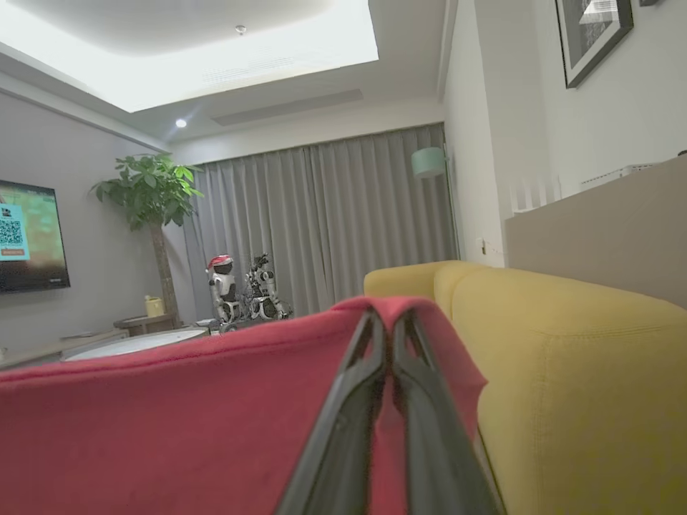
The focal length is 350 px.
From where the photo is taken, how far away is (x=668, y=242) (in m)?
0.557

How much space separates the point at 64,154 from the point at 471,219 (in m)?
3.194

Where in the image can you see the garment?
[143,422]

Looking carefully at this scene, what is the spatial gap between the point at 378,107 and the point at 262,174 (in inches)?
57.56

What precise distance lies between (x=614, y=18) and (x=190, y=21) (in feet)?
8.967

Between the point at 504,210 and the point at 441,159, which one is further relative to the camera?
the point at 441,159

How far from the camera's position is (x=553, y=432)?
17.08 inches

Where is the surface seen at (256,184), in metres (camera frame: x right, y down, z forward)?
(-0.958, -0.805, 4.175)

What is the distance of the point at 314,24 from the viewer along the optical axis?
279.9cm

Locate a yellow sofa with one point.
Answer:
[592,387]

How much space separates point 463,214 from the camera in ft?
9.595

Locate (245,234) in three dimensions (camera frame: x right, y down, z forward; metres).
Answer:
(-1.098, -0.253, 4.184)

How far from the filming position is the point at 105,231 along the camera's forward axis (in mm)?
3247

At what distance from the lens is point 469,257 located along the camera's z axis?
283.9 cm

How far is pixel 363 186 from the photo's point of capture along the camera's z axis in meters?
3.924

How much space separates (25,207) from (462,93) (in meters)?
3.048

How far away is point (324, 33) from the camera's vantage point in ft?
9.535

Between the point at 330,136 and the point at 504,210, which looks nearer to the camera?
the point at 504,210

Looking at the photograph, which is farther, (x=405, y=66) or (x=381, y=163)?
(x=381, y=163)
